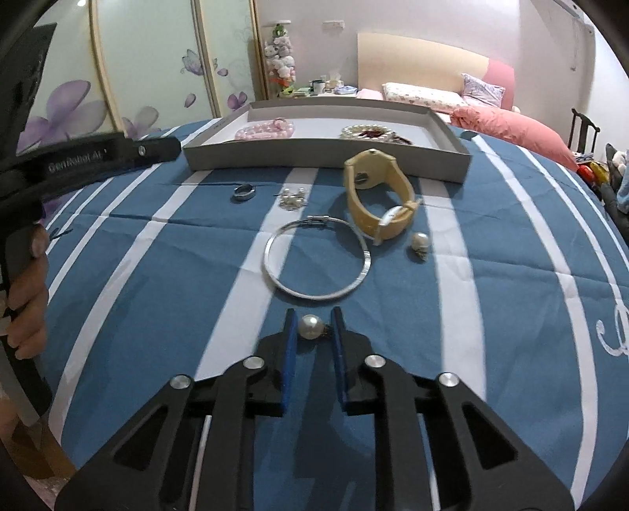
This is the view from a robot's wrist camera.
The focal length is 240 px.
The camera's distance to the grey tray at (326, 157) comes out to 8.9 inches.
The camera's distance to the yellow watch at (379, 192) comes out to 8.1 inches.
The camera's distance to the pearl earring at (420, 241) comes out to 6.0 inches.
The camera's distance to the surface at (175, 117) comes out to 40.0 inches.
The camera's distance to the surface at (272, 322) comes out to 5.2 inches.
